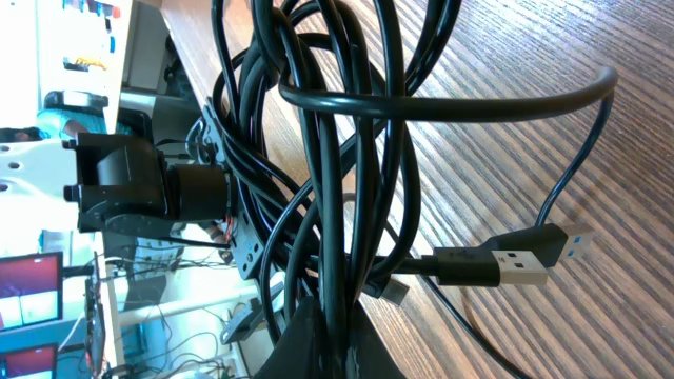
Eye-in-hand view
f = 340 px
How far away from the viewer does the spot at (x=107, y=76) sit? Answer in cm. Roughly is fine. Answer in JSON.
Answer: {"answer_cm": 178}
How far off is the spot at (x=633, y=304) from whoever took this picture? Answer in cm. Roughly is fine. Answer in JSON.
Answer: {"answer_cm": 14}
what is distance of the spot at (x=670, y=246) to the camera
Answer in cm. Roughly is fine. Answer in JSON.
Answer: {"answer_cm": 13}
